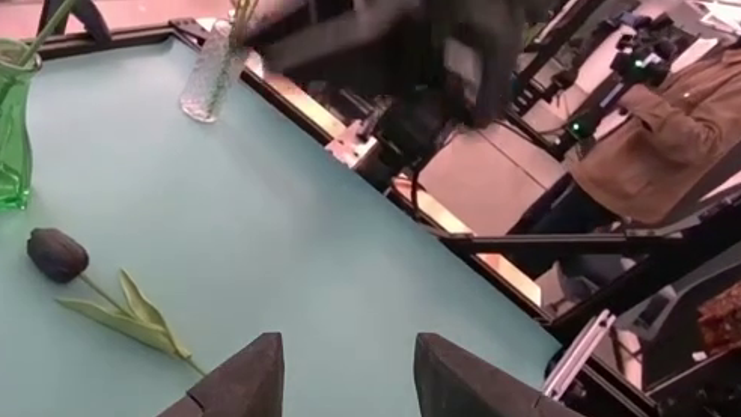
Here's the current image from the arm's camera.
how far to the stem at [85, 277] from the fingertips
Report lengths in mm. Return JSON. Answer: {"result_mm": 345}
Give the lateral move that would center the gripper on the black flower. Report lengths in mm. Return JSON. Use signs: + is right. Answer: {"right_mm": -201}
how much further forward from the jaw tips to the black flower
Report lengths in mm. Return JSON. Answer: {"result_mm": 250}
